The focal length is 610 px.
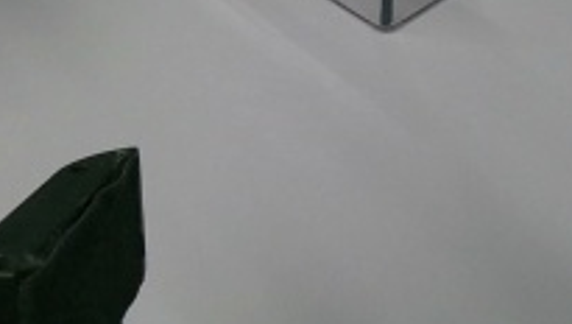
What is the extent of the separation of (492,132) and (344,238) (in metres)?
0.072

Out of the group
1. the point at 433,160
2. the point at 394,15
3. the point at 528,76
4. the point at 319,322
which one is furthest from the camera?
the point at 394,15

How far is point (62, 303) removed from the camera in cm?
7.0

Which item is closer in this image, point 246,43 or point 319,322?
point 319,322

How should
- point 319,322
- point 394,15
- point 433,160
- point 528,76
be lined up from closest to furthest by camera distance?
1. point 319,322
2. point 433,160
3. point 528,76
4. point 394,15

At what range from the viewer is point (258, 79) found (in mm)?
267

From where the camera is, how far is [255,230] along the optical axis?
217mm

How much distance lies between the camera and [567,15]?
26.6 centimetres

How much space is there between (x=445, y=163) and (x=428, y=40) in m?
0.071

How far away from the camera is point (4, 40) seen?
12.28 inches

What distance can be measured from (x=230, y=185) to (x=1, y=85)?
135mm

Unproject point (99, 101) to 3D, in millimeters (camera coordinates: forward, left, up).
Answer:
(272, 83, 27)

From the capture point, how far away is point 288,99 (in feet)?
0.841

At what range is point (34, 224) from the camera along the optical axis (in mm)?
73

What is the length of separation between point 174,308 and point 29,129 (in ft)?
0.383

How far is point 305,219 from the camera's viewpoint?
0.217 m

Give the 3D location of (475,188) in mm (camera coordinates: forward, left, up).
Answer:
(214, -68, -9)

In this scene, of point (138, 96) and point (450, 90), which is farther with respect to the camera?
point (138, 96)

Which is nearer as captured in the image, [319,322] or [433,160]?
[319,322]

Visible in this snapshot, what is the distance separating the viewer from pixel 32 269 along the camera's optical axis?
65mm

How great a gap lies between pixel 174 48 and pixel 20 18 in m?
0.097

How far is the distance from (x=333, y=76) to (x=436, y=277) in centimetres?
10.4

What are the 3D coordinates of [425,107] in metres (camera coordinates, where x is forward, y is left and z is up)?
(0.243, -0.057, 0.022)
